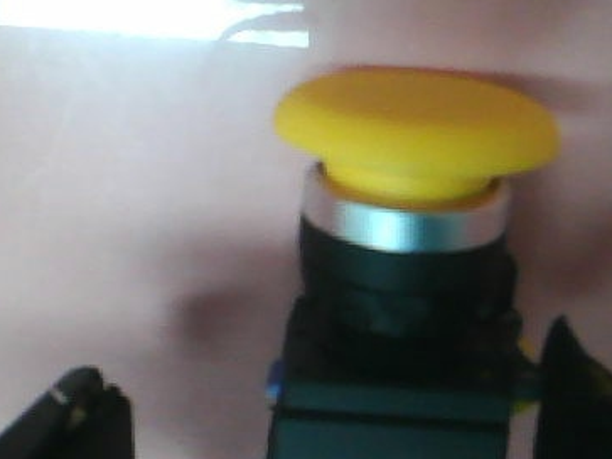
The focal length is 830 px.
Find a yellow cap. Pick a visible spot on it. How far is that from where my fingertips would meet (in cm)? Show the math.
Where the fingertips would meet: at (335, 424), depth ~ 11.7 cm
Yellow cap: at (407, 139), depth ~ 10.0 cm
Ahead = object depth - fingertip depth = 10.0 - 11.7 = -1.7 cm
Right of the fingertips ~ 0.8 cm
Down from the fingertips ~ -3.9 cm
Distance = sqrt(ahead**2 + right**2 + down**2) = sqrt((-1.7)**2 + 0.8**2 + (-3.9)**2) = 4.3 cm
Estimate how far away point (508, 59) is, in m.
0.130
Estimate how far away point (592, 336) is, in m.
0.140
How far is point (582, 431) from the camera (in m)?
0.098
